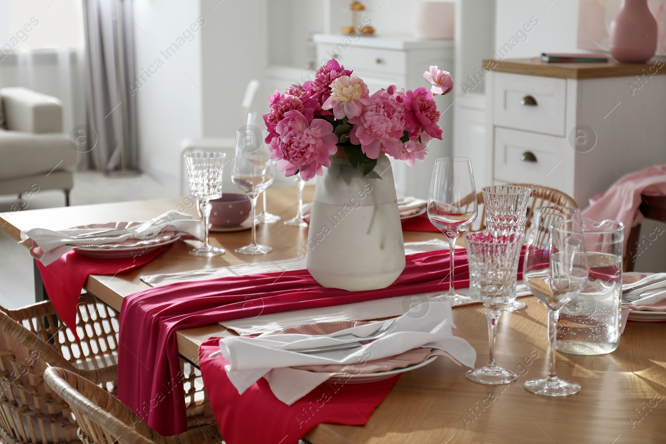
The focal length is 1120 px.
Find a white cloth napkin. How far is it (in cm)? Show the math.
Pixel: (304, 382)
Edges: (226, 370), (461, 338)
Span in the image = sqrt((461 - 226)^2 + (370 - 338)^2) = 237 px
Actual span ≈ 32.0 cm
Depth = focal length * actual span / span in the image = 1120 * 32.0 / 237 = 151.2 cm
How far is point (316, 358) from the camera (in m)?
1.48
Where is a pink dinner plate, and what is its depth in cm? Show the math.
Pixel: (368, 366)
Edges: (276, 333), (453, 359)
Span in the image = sqrt((453 - 276)^2 + (359 - 333)^2) = 179 px
Actual span ≈ 23.9 cm
Depth = focal length * actual span / span in the image = 1120 * 23.9 / 179 = 149.5 cm
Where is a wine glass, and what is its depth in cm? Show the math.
Pixel: (557, 289)
Edges: (549, 395), (563, 219)
Span in the image = sqrt((563 - 549)^2 + (395 - 219)^2) = 177 px
Actual span ≈ 23.2 cm
Depth = focal length * actual span / span in the image = 1120 * 23.2 / 177 = 146.8 cm
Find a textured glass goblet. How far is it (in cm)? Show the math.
Pixel: (493, 289)
Edges: (491, 383), (493, 232)
Span in the image = sqrt((493 - 491)^2 + (383 - 232)^2) = 151 px
Actual span ≈ 19.8 cm
Depth = focal length * actual span / span in the image = 1120 * 19.8 / 151 = 146.9 cm
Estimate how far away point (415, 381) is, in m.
1.51
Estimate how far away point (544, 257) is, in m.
1.47
